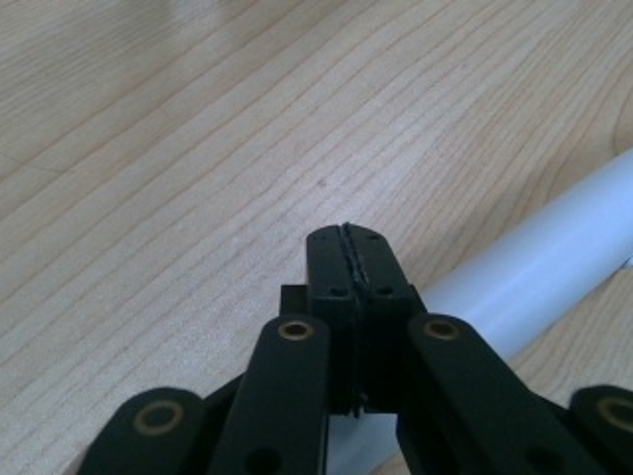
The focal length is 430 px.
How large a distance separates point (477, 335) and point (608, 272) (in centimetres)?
7.9

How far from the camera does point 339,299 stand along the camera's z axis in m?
0.08

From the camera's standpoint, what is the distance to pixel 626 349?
12.6 cm

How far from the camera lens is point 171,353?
0.11m

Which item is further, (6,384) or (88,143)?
(88,143)

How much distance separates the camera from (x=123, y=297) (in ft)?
0.38

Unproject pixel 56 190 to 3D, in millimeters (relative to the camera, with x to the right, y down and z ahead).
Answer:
(-78, -14, 124)

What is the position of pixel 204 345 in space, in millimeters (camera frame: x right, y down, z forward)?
(-30, 29, 114)

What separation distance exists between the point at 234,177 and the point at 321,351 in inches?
3.12

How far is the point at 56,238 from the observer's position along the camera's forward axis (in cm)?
11.9

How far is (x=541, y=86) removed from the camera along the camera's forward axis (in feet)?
0.51

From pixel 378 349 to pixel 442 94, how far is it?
105 mm

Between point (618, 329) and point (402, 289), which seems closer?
point (402, 289)

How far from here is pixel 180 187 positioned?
12.8cm

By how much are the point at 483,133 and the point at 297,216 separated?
7.0 cm

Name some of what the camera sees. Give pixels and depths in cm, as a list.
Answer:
- white toothbrush handle (570, 258): 11.8 cm

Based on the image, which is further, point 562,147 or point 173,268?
point 562,147

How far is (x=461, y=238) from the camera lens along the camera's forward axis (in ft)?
0.43
